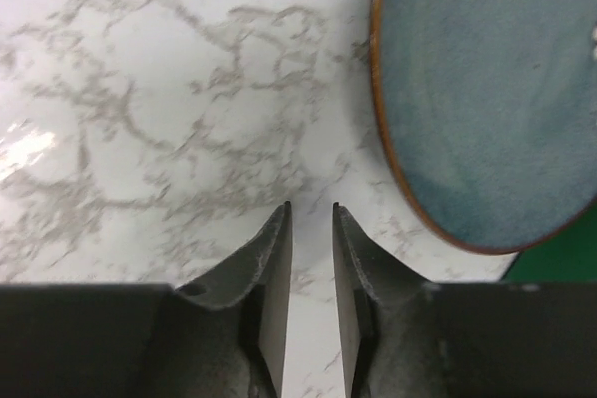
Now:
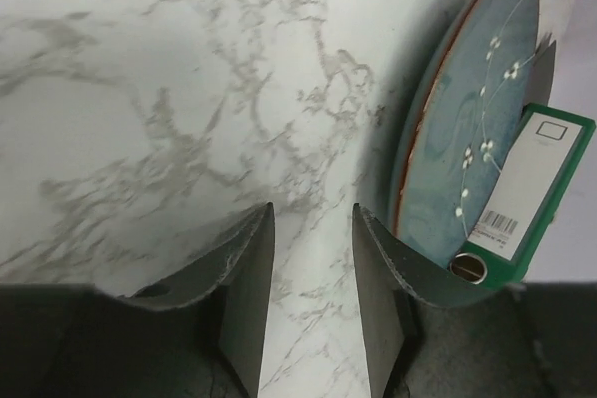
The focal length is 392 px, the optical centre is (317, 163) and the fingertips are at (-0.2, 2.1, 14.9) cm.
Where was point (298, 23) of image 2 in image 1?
[137, 13]
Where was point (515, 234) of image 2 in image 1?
out of view
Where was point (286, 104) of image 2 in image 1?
[182, 104]
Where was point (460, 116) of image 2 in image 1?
out of view
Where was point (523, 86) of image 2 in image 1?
out of view
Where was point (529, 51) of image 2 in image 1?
out of view
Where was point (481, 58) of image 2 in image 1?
out of view
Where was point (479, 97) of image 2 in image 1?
out of view
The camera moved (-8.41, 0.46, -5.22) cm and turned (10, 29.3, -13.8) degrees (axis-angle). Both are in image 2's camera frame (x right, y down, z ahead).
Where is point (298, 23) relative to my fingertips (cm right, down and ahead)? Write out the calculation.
In image 1: (137, 13)
Lens distortion: small
Corrected for the turn = (137, 13) rotated by (-10, -29.3, 13.8) degrees = (-122, -44)
Shift in x = -122 - 298 = -420 px
Pixels from centre = -122 - 317 = -439 px
Depth = (focal length * move right - pixels from centre * move ahead) / shift = (392 * (-8.41) - (-439) * (-5.22)) / (-420) = (-3296.72 - 2291.58) / (-420) = -5588.3 / (-420) = 13.3 cm
Right of the camera = (x - centre x) * depth / focal length = (298 - 317) * 13.3 / 392 = -0.6 cm
Down from the camera = (y - centre y) * depth / focal length = (23 - 163) * 13.3 / 392 = -4.8 cm
From the fingertips = (right, down, depth) - fingertips = (-0.6, -4.8, 13.3) - (-0.2, 2.1, 14.9) = (-0.4, -6.9, -1.6) cm
Between the fingers? no
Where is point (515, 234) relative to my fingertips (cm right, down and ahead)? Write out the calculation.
In image 1: out of view, so can't triangulate
Estimated depth ~ 32.4 cm
Right of the camera ~ 16.6 cm
Down from the camera ~ 5.9 cm
From the fingertips = (right, down, depth) - fingertips = (16.6, 5.9, 32.4) - (-0.2, 2.1, 14.9) = (16.8, 3.8, 17.5) cm
Between the fingers? no
